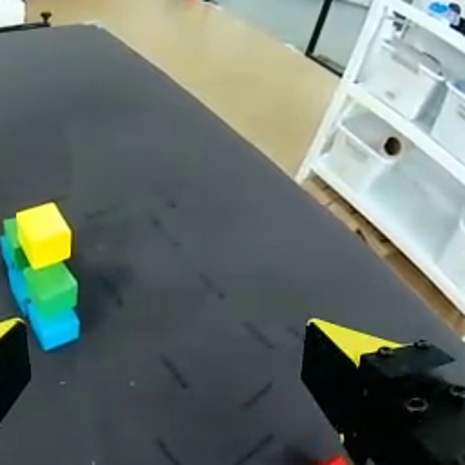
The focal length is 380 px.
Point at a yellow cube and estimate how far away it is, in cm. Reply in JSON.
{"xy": [46, 236], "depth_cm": 24.1}
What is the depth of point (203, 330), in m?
0.314
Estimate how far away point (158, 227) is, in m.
0.392
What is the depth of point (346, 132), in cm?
152.1
